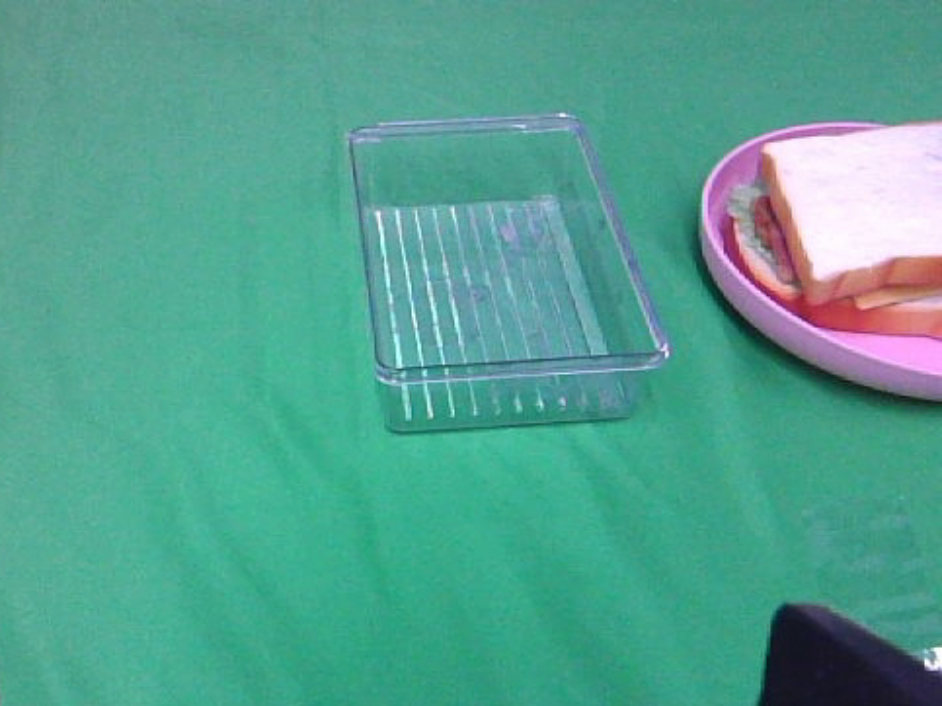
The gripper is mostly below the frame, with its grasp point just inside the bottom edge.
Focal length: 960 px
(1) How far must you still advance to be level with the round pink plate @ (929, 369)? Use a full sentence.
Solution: The axial distance from the jaws to the round pink plate @ (929, 369) is 32.7 centimeters.
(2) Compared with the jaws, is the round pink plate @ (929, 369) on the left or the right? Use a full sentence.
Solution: To line up with the round pink plate @ (929, 369), the gripper must shift right.
